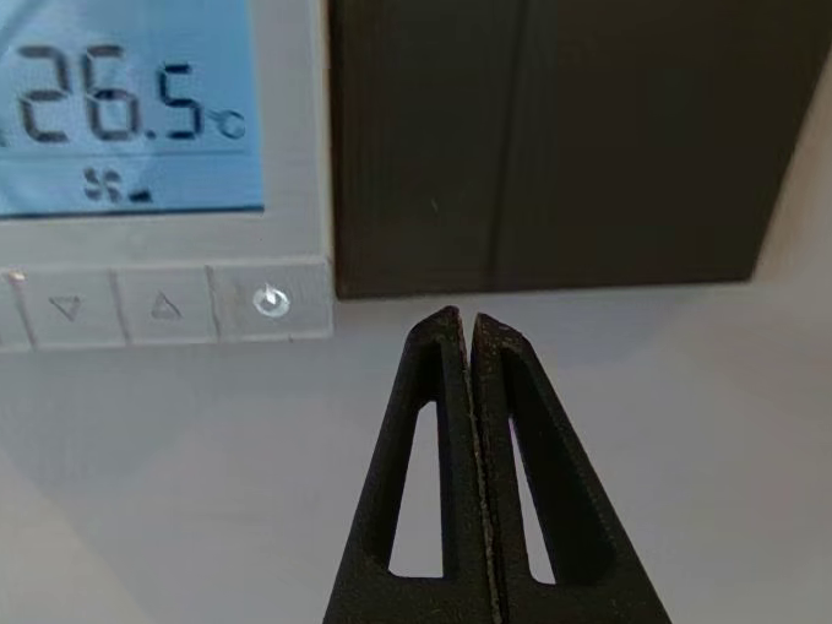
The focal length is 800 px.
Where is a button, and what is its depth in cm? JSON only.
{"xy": [163, 296], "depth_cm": 14.0}
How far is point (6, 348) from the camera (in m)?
0.143
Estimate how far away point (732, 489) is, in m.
0.207
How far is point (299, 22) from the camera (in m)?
0.117
